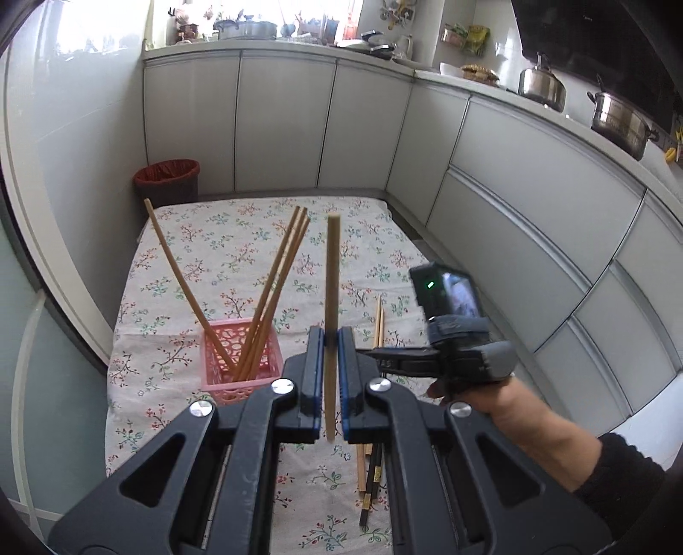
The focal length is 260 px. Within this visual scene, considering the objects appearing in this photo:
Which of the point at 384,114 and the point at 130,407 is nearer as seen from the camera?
the point at 130,407

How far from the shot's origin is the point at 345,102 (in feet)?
3.251

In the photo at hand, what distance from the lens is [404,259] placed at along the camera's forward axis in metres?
0.535

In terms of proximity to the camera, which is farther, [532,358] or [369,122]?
[369,122]

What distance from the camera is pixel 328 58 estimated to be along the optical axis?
825 mm

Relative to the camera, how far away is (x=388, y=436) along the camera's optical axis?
0.062 metres

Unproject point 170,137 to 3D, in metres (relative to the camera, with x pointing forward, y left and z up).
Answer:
(0.824, 0.651, 0.536)

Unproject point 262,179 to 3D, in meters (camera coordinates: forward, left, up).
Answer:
(1.118, 0.308, 0.407)

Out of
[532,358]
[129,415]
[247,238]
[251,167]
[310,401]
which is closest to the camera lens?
[310,401]

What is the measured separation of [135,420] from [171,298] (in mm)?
203

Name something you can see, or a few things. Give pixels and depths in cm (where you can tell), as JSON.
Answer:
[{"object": "red waste bin", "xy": [167, 179]}, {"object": "pink basket", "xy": [240, 363], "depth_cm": 24.8}, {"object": "wooden chopstick", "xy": [332, 290], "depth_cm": 13.7}]

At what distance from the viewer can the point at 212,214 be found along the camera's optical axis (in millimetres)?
537

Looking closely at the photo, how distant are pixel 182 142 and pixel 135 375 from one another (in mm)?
961

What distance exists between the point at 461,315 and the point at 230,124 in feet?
3.503

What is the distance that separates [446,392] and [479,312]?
0.291ft

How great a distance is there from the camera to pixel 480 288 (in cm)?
88.7

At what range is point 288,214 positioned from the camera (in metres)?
0.585

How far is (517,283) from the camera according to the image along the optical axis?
2.345 ft
